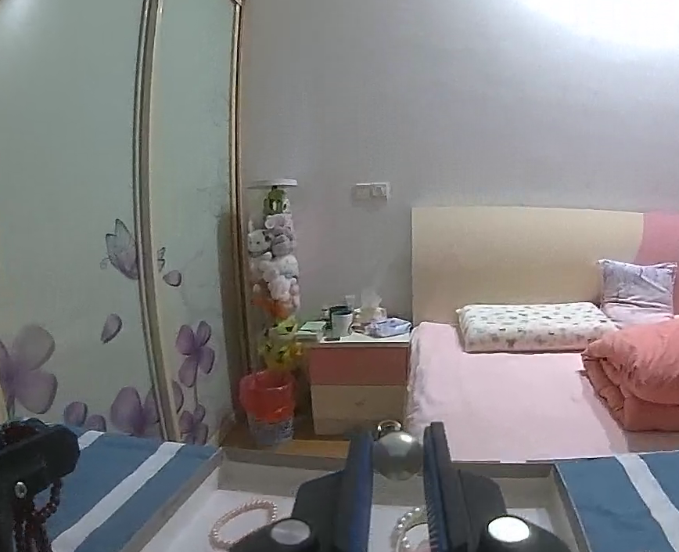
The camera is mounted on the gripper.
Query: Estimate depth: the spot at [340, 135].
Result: approx. 233 centimeters
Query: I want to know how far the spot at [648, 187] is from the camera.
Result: approx. 207 centimeters
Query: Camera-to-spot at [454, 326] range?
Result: approx. 222 centimeters
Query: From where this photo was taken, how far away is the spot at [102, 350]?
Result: approx. 137 centimeters
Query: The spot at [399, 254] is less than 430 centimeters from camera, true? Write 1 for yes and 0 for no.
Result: 1
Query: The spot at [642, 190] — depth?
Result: approx. 208 centimeters
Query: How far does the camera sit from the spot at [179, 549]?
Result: approx. 33 centimeters
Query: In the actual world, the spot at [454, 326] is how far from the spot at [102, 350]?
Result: approx. 155 centimeters
